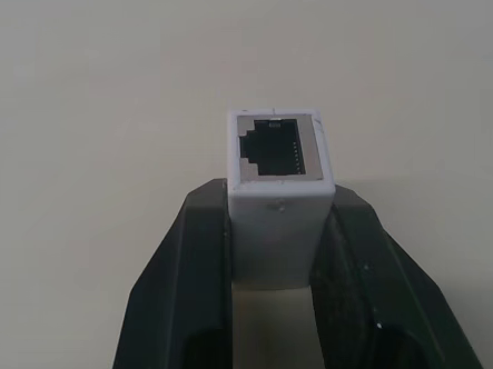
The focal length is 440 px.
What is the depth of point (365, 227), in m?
0.07
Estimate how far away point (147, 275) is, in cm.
6.5
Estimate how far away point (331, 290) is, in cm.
7.4
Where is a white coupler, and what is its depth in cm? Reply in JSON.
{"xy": [280, 185], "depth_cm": 7.3}
